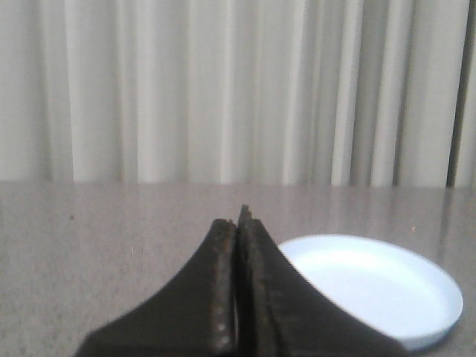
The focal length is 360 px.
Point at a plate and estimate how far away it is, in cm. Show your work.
Location: (389, 286)
Endpoints: (305, 236), (452, 325)
Size in the image = √((452 − 305)² + (325 − 236)²) = 172 px
Physical size ≈ 18.0 cm
Depth = focal length × physical size ÷ size in the image = 360 × 18.0 ÷ 172 = 37.7 cm
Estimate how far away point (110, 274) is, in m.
0.391
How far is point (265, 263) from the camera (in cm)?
8.9
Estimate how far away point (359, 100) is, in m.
0.761
